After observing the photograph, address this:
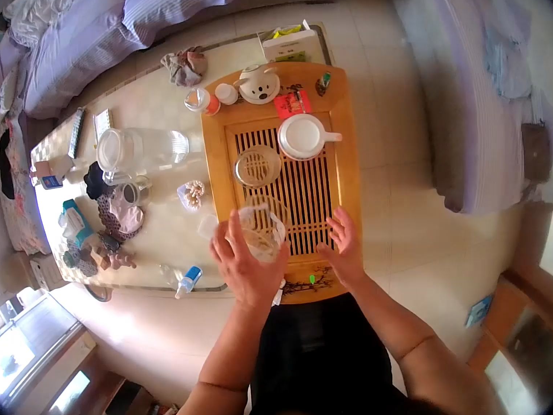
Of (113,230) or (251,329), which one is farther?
(113,230)

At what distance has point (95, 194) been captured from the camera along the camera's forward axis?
562 millimetres

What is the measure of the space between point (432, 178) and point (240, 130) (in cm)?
97.5

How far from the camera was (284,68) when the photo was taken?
41.1 cm

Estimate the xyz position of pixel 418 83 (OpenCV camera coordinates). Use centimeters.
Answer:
(73.0, -62.0, 83.1)

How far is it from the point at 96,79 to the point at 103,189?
0.88m

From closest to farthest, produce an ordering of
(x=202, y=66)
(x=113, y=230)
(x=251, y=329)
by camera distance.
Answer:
(x=251, y=329) < (x=202, y=66) < (x=113, y=230)

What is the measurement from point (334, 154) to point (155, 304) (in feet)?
4.73

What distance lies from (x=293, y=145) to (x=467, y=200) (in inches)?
28.90

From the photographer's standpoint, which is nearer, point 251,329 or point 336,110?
point 251,329

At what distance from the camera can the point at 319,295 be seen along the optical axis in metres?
0.53

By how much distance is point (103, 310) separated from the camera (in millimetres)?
1458

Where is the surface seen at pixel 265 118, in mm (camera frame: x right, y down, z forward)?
(-22, -186, 440)

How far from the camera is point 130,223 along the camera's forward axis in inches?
23.05

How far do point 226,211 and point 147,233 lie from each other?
32.4cm

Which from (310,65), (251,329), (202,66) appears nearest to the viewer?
(251,329)

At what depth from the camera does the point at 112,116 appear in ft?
1.69

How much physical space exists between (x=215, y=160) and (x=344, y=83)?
0.34 m

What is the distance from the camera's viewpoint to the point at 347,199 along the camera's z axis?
0.46 m

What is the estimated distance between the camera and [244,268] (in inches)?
11.54

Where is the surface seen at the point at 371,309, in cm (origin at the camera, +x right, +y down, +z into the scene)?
(16.8, 18.2, 34.0)

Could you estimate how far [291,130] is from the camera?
362mm
